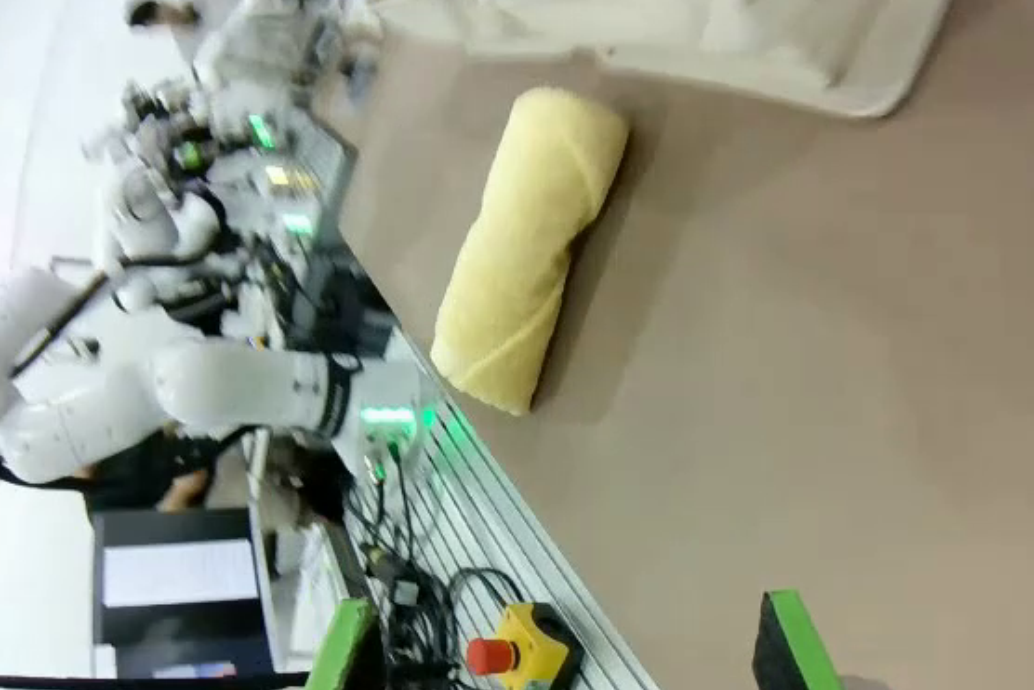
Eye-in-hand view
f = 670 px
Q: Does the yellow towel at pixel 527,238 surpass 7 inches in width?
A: no
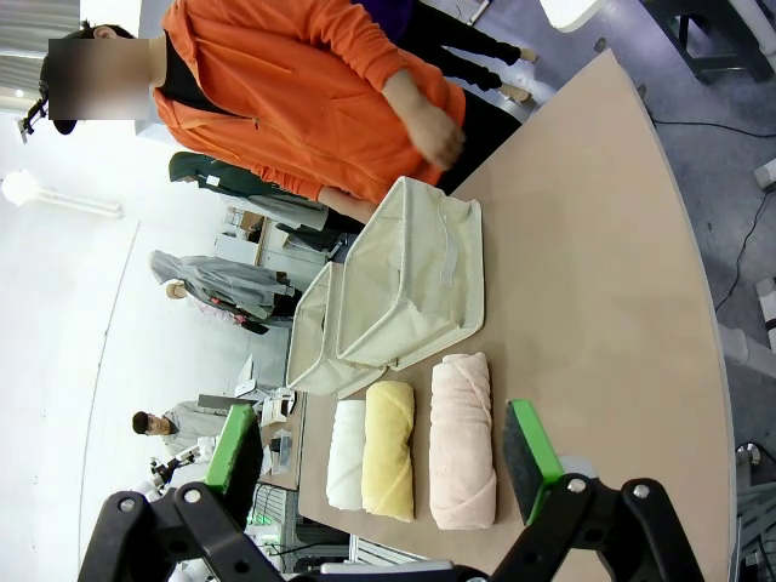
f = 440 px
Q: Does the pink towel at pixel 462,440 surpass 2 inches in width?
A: yes
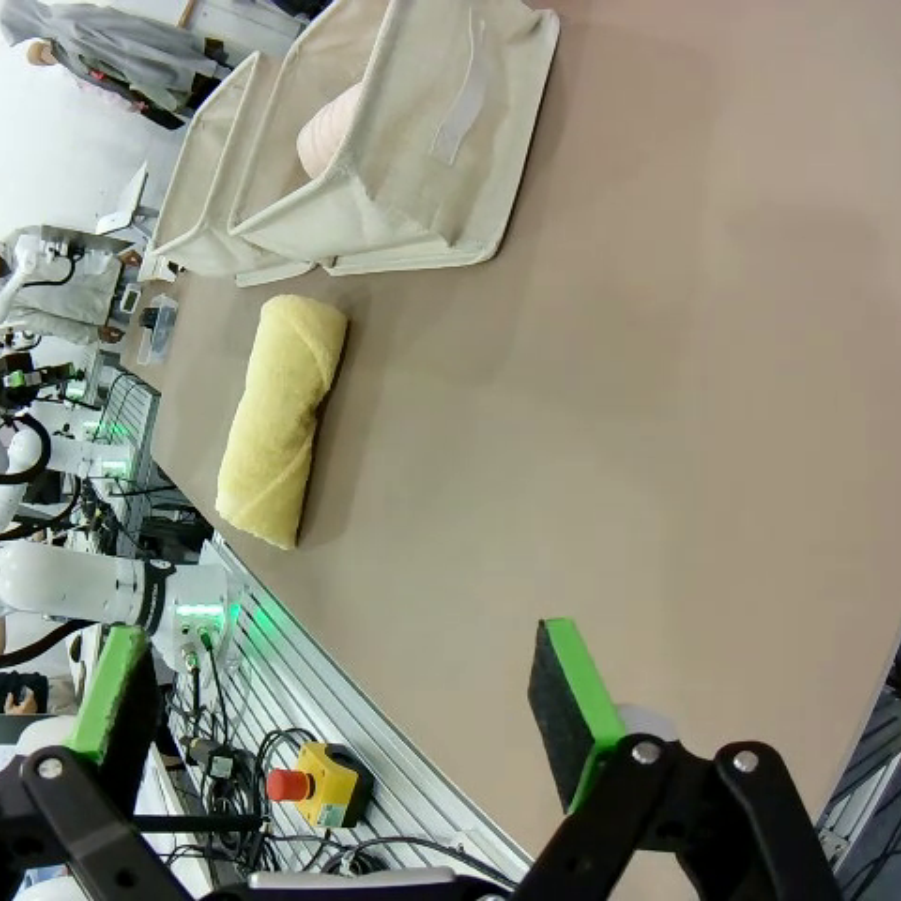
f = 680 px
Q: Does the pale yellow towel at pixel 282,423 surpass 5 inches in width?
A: no
